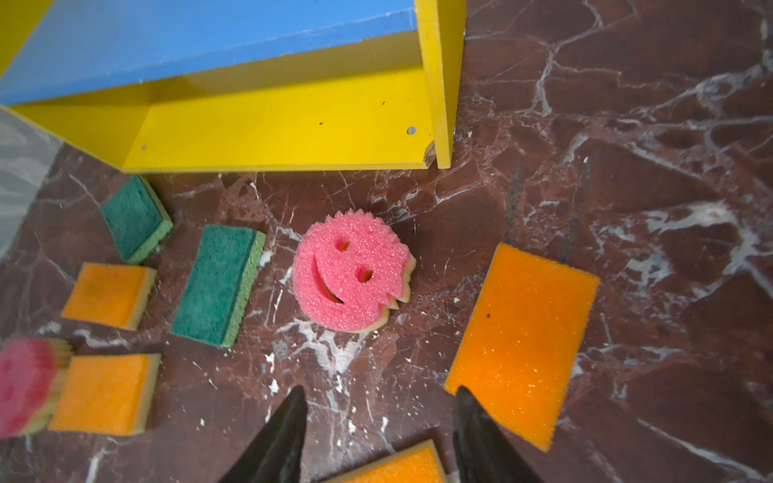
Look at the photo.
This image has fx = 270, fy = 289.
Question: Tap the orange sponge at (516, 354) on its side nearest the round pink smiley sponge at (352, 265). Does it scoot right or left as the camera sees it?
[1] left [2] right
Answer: 2

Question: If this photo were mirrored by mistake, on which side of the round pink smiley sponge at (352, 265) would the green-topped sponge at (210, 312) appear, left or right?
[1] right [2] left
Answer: 1

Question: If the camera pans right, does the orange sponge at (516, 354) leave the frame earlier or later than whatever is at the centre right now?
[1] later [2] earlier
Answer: 1

